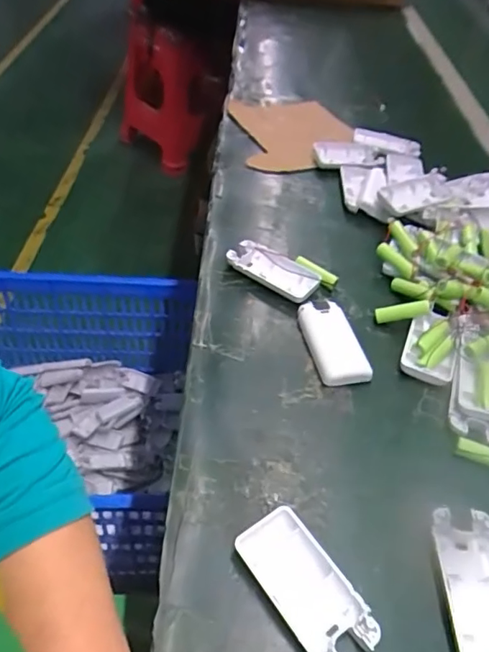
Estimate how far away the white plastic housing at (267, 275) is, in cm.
51.2
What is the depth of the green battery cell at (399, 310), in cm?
47.8
